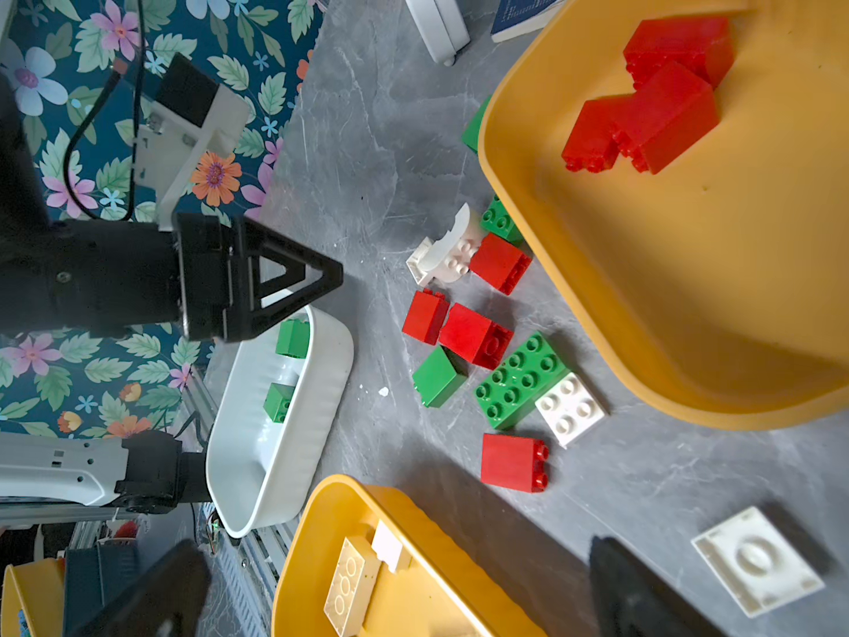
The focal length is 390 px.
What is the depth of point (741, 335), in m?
0.20
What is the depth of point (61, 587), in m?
0.68
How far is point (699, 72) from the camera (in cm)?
22.3
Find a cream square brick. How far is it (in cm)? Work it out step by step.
Location: (756, 559)
Endpoints: (725, 588), (787, 541)
Apparent size = √((787 - 725)² + (588 - 541)²) = 78 px
Real size ≈ 3.3 cm
Depth = focal length × real size / apparent size = 390 × 3.3 / 78 = 16.5 cm
